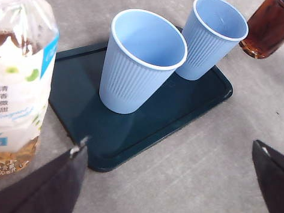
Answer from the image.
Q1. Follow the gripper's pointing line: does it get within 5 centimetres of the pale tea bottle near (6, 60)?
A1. No.

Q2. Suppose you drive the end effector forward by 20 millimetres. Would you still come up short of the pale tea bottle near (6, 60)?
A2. Yes.

